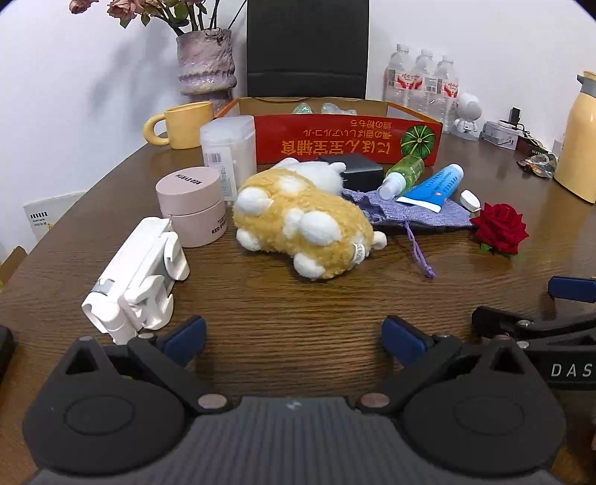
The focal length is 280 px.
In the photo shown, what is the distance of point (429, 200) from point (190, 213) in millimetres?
214

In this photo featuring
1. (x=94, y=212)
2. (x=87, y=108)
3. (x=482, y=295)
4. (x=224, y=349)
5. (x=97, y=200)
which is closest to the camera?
(x=224, y=349)

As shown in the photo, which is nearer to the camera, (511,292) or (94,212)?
(511,292)

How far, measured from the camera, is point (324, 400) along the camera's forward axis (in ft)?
0.196

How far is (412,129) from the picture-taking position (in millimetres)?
341

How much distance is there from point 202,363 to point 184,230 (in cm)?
10.9

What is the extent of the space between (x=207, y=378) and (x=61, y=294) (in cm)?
15.7

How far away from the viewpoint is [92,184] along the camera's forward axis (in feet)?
2.312

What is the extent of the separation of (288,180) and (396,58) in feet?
1.970

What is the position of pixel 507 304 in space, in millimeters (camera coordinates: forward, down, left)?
(162, 40, -157)

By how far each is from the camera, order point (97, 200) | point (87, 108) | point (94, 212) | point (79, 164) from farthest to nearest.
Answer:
point (79, 164) → point (87, 108) → point (97, 200) → point (94, 212)

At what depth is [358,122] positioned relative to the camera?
0.334 metres

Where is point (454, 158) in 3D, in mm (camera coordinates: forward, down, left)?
(436, -173, -293)

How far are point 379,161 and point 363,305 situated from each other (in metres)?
0.271

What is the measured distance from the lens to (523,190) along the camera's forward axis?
0.350 m

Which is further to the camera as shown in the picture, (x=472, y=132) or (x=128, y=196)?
(x=472, y=132)

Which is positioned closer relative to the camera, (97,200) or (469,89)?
(97,200)

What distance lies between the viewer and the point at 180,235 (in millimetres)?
208

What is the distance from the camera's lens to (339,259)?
16.5cm

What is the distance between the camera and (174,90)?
57.7 centimetres

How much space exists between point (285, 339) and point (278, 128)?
277mm

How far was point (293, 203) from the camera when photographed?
0.575ft

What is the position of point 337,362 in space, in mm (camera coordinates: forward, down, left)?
(138, 58, -22)
